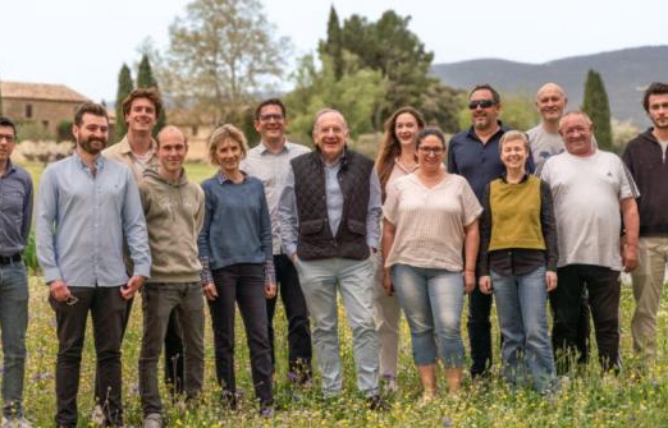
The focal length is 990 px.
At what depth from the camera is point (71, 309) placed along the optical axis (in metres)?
6.60

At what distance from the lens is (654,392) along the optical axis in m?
7.08

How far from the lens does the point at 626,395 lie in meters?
7.09

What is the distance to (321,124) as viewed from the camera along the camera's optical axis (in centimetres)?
765

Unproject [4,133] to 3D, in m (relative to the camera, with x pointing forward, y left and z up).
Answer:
(6.79, 2.26, 0.55)

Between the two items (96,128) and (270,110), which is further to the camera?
(270,110)

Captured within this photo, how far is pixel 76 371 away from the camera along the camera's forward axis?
675cm

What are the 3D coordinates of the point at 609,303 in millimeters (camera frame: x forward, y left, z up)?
(7698, -2133, -693)

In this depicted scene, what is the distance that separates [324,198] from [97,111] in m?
1.84

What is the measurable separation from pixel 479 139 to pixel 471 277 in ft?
3.88

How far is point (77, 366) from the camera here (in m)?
6.75

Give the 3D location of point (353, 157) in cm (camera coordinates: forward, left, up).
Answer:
(769, -15, 44)

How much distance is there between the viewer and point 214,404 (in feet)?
24.3

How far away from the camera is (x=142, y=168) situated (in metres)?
7.28

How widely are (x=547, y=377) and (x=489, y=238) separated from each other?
1.12 metres

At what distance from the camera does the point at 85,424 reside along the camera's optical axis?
716cm

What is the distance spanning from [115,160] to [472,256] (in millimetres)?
2748

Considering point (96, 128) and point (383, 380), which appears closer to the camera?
point (96, 128)

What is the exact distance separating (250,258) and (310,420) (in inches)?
55.7

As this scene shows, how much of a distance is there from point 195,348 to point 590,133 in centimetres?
341
